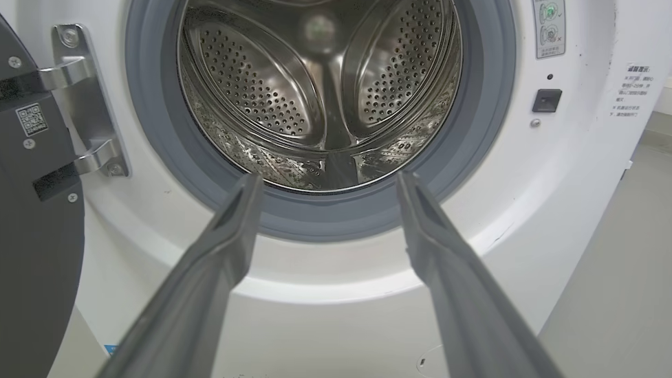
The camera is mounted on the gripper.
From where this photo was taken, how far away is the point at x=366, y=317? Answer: 0.443 metres
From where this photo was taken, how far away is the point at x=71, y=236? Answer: 0.285 metres
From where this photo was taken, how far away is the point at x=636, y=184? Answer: 1.041 metres
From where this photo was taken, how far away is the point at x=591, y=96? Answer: 0.290 metres
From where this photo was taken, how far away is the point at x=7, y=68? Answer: 0.214 metres
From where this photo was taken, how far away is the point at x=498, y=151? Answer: 0.336 metres
